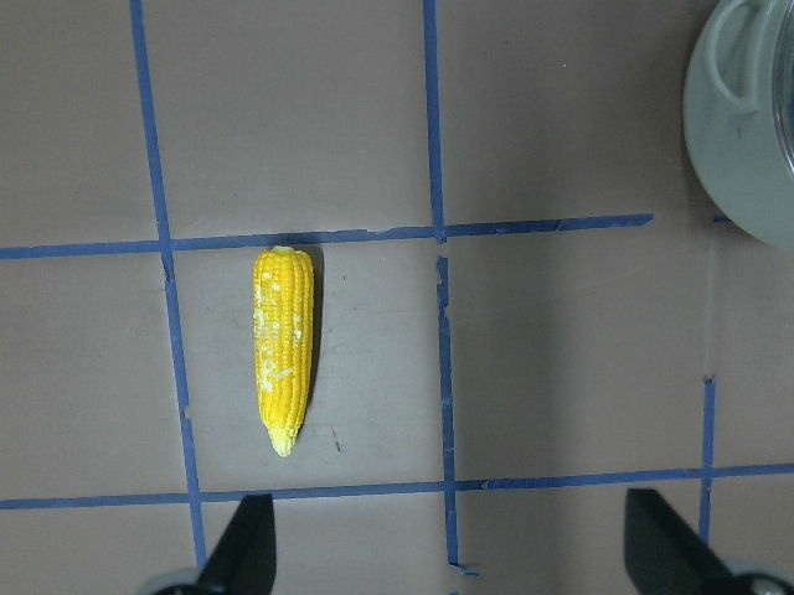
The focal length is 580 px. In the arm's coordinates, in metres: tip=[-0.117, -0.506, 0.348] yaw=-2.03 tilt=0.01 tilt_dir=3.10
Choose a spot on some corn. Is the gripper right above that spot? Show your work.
Corn: pixel (282, 269)
Spot straight below the gripper: (415, 316)
Gap right in the picture ≈ -0.107 m
Gap up in the picture ≈ 0.047 m
Picture right, in the arm's axes = (cos(yaw), sin(yaw)) = (cos(-2.03), sin(-2.03)) = (-0.443, -0.896)
Picture up, in the arm's axes = (-sin(yaw), cos(yaw)) = (0.896, -0.443)
Move = gap right × picture right + gap up × picture up = -0.107 × (-0.443, -0.896) + 0.047 × (0.896, -0.443) = (0.090, 0.075) m
New position = tip + move = (-0.117, -0.506) + (0.090, 0.075) = (-0.027, -0.431) m
Distance to move = √(0.090² + 0.075²) = 0.117 m
Lined up (within 0.02 m)? 0.117 ≥ 0.02, so no
